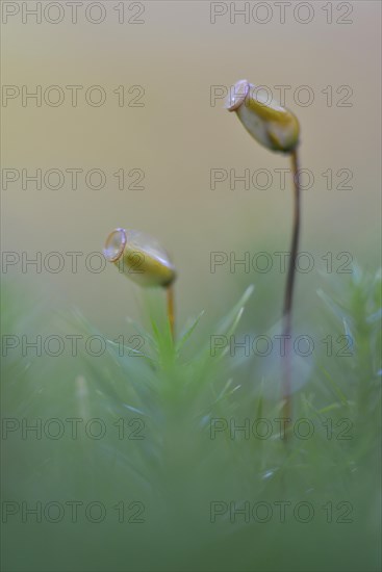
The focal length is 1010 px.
The thin curved stem located at (290, 291) is how far from the camera? Use cm. Roughly is fine.

6 centimeters

how far is the yellow-green moss capsule located at (264, 118) from the thin curved stem located at (290, 291) in real life
Use cm. Roughly is fine.

1 centimeter

How far would I have to move to get from the surface at (349, 301) to the surface at (288, 482) in a straight line? Use cm. Roughly is fine.

1 centimeter

So how far away from us is the yellow-green moss capsule located at (264, 118) in this picture? Use cm. Roughly is fine.

6 centimeters

Estimate depth: the surface at (288, 482). Use cm. Roughly is fine.

5 centimeters

camera to the surface at (304, 373) distance pls
Use cm. Roughly is fine.

6 centimeters

depth of the surface at (176, 430)
Use cm. Roughly is fine.

4 centimeters

